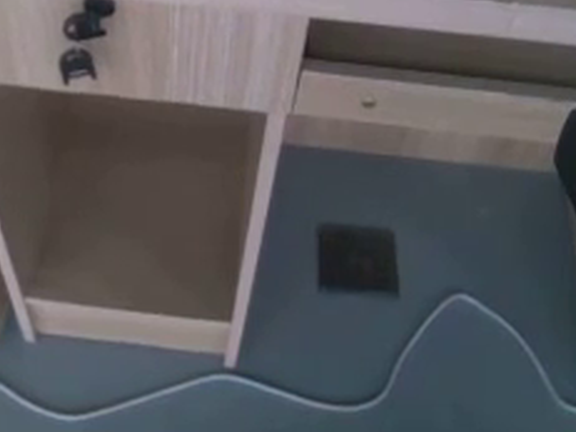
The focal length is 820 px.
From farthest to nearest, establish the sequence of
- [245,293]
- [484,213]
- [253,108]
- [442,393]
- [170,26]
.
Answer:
[484,213] → [442,393] → [245,293] → [253,108] → [170,26]

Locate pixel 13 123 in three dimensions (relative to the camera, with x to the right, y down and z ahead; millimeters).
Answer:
(-280, -93, 808)

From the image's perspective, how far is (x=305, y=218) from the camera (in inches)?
47.94

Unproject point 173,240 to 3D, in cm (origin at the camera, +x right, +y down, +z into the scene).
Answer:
(-14.7, 3.2, 103.1)

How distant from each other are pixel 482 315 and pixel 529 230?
16.3 cm

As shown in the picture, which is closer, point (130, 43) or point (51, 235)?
point (130, 43)

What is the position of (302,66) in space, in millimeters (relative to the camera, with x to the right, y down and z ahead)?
(9, -107, 598)

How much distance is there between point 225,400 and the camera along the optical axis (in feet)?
3.50

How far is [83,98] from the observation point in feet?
3.63

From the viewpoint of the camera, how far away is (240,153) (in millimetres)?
1104

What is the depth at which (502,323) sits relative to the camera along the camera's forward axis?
1178mm

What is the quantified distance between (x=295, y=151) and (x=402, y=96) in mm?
665

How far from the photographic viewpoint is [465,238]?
4.060 ft

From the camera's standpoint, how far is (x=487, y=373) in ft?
3.74

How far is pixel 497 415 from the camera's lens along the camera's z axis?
3.655ft

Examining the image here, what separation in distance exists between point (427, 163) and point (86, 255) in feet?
1.83

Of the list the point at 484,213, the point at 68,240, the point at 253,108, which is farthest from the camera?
the point at 484,213

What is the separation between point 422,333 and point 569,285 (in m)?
0.23

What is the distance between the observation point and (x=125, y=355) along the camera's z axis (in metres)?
1.07

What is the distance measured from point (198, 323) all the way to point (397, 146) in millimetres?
465

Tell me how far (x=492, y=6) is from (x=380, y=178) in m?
0.75

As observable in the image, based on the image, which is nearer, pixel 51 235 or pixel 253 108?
pixel 253 108

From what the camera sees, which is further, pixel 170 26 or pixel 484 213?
pixel 484 213
